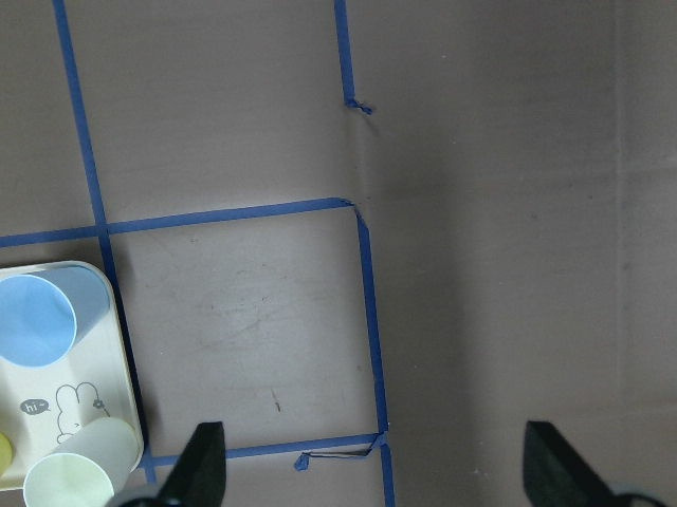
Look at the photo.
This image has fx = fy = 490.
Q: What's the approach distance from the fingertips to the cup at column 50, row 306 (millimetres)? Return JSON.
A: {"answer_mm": 291}
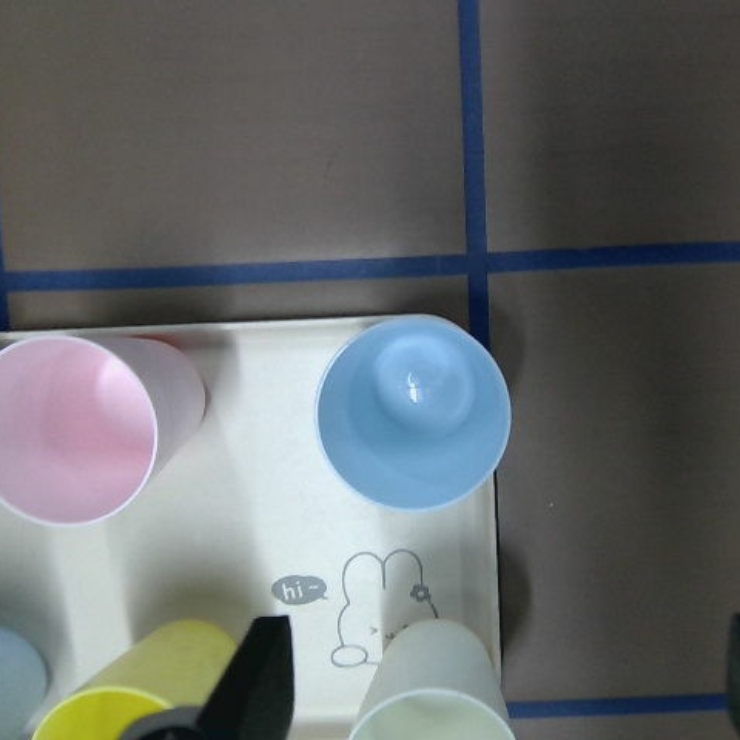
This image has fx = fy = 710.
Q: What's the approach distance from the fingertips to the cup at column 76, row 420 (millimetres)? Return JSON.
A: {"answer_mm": 177}
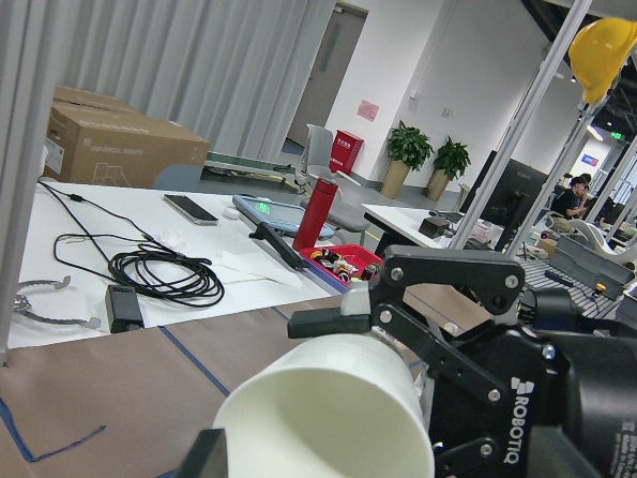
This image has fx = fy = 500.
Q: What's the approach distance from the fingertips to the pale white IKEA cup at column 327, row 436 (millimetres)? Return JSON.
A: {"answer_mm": 25}
